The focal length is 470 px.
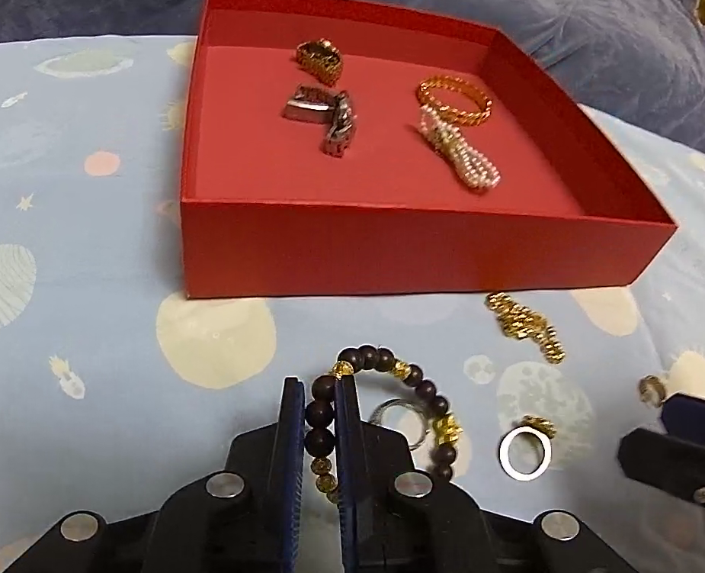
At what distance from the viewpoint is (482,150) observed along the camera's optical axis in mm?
297

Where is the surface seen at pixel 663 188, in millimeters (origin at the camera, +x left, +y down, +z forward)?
(-270, -82, 338)

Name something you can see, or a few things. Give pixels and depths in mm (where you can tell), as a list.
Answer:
- dark bead bracelet (401, 413)
- red box (397, 252): 177 mm

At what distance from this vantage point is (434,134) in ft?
0.910

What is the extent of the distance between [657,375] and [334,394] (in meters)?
0.188

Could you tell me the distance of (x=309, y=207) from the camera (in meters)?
0.151

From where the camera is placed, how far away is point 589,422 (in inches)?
7.17

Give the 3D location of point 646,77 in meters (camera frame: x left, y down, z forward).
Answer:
(-0.655, -0.450, 0.819)

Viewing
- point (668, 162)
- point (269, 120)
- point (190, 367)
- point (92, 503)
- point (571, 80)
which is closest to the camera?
point (92, 503)

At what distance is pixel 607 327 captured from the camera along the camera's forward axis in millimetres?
221

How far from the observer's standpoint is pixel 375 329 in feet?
0.617

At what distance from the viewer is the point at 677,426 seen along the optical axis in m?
0.152

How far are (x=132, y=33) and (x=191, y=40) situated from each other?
498 mm

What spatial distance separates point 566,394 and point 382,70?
27.0 centimetres

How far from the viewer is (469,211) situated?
16.7cm

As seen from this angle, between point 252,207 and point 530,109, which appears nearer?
point 252,207

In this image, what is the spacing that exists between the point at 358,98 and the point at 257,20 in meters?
0.100

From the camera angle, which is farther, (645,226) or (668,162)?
(668,162)
